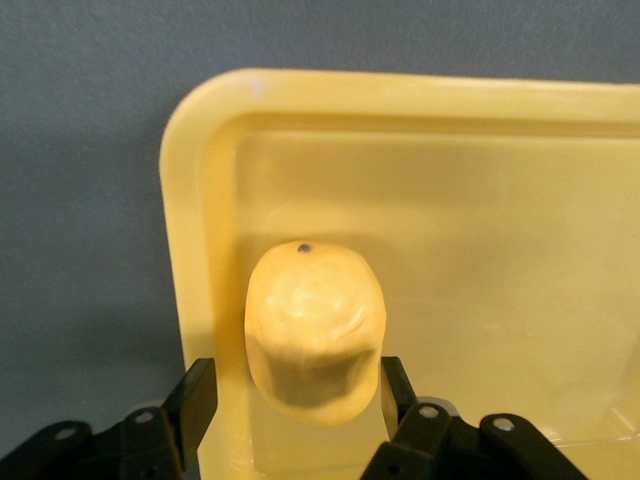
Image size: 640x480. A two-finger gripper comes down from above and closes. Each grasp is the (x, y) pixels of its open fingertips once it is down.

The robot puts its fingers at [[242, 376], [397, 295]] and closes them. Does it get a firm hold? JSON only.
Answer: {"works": true}

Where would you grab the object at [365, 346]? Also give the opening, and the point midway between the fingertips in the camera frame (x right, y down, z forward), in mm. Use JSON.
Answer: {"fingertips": [[219, 313], [387, 327]], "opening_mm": 79, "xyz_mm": [-7, 35, 178]}

